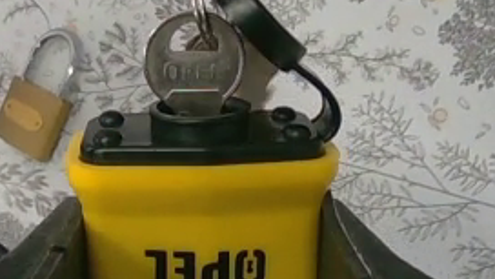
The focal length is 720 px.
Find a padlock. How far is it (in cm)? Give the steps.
Position in the image: (35, 113)
Edges: (18, 150), (67, 32)
Size in pixels = sqrt((67 - 18)**2 + (150 - 32)**2) = 128 px
Physical size ~ 10.1 cm
Distance from the camera = focal length * physical size / size in pixels = 720 * 10.1 / 128 = 56.8 cm
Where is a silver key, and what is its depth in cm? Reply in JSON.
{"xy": [197, 79], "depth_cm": 14.0}
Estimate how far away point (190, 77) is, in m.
0.140
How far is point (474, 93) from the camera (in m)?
0.384
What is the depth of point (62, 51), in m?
0.572
